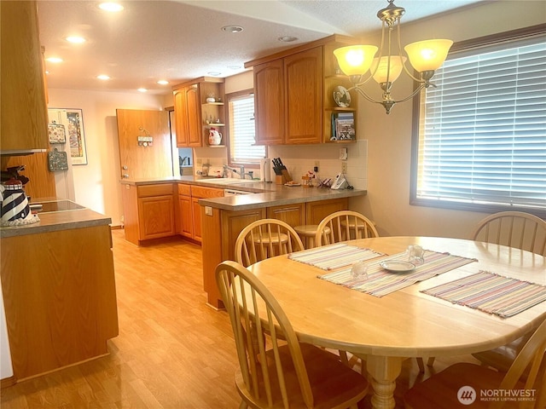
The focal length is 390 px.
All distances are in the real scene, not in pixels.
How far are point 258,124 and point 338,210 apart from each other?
1.35 meters

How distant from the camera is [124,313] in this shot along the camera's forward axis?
3.11 metres

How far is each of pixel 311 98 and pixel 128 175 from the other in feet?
12.7

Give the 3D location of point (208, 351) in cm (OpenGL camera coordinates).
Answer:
(-42, -95, -249)

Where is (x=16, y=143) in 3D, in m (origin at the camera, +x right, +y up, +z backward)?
(-1.29, 0.31, -1.94)

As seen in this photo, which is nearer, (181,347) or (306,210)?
(181,347)

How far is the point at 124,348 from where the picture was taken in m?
2.55

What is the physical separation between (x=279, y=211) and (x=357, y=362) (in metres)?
1.37

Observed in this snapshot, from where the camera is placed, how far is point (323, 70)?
3.42m

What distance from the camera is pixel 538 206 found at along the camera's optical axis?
2.57 m

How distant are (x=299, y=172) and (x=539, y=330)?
3327 mm

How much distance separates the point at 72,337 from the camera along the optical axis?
92.7 inches

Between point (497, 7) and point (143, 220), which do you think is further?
point (143, 220)

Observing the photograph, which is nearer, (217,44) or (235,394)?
(235,394)

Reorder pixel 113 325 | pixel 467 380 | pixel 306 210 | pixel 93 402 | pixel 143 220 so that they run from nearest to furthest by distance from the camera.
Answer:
pixel 467 380 → pixel 93 402 → pixel 113 325 → pixel 306 210 → pixel 143 220

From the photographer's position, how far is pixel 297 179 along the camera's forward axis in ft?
14.1

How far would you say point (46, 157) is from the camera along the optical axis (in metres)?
4.02

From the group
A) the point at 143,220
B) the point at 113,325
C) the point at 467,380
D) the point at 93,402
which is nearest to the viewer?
the point at 467,380

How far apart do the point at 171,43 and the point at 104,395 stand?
8.96 feet

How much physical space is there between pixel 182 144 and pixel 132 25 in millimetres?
3011

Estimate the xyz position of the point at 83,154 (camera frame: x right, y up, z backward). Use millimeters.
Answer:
(-2931, 771, -5953)

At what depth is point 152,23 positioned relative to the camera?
2766 millimetres

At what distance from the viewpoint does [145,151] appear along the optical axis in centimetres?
635
